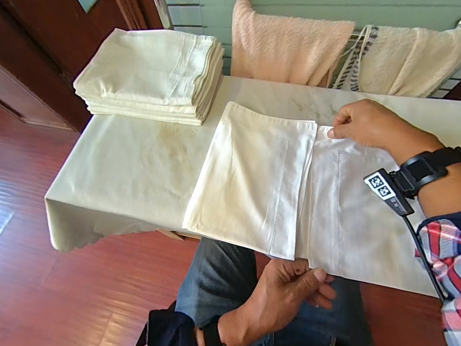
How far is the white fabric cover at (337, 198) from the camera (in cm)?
37.1
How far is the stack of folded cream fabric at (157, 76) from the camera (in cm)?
47.5
